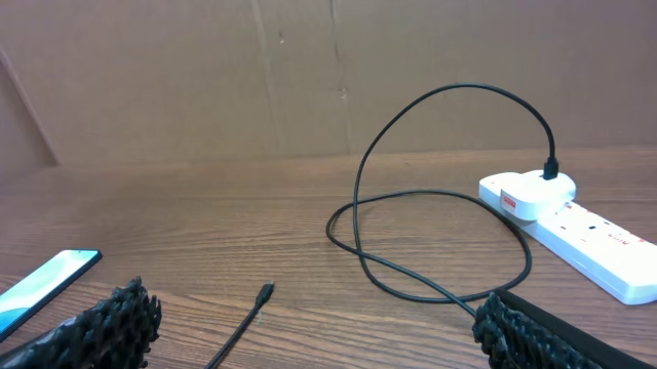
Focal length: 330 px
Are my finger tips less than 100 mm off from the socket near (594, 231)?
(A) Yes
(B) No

(B)

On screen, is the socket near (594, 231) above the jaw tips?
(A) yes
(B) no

(A)

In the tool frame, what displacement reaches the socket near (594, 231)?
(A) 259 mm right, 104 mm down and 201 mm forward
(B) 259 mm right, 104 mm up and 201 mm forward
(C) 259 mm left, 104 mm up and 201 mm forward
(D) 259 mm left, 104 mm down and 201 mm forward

(A)

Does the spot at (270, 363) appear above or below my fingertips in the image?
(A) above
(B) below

(B)

